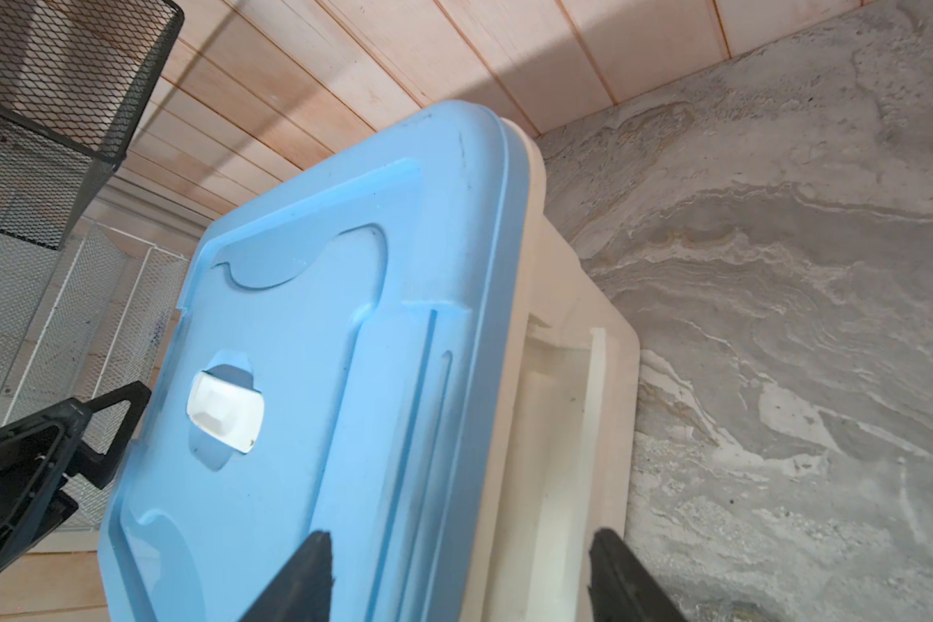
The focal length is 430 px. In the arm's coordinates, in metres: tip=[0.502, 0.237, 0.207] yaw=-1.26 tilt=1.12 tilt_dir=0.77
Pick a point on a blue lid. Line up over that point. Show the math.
Blue lid: at (350, 285)
Spot straight below the gripper: (454, 553)
Offset right in the picture ≈ -0.053 m
Offset up in the picture ≈ 0.084 m
Picture right, in the arm's axes = (cos(yaw), sin(yaw)) = (cos(-1.26), sin(-1.26)) = (0.306, -0.952)
Picture up, in the arm's axes = (-sin(yaw), cos(yaw)) = (0.952, 0.306)
Move = offset right * picture right + offset up * picture up = -0.053 * (0.306, -0.952) + 0.084 * (0.952, 0.306) = (0.064, 0.076) m
Goal = tip + move = (0.502, 0.237) + (0.064, 0.076) = (0.566, 0.313) m
Distance to move = sqrt(0.064^2 + 0.076^2) = 0.099 m
Lined up before the move (within 0.02 m)? 0.099 >= 0.02, so no
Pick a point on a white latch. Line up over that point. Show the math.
White latch: at (222, 405)
Spot straight below the gripper: (454, 553)
Offset right in the picture ≈ -0.150 m
Offset up in the picture ≈ 0.059 m
Picture right, in the arm's axes = (cos(yaw), sin(yaw)) = (cos(-1.26), sin(-1.26)) = (0.306, -0.952)
Picture up, in the arm's axes = (-sin(yaw), cos(yaw)) = (0.952, 0.306)
Move = offset right * picture right + offset up * picture up = -0.150 * (0.306, -0.952) + 0.059 * (0.952, 0.306) = (0.010, 0.161) m
Goal = tip + move = (0.502, 0.237) + (0.010, 0.161) = (0.512, 0.398) m
Distance to move = sqrt(0.010^2 + 0.161^2) = 0.161 m
Lined up before the move (within 0.02 m)? 0.161 >= 0.02, so no
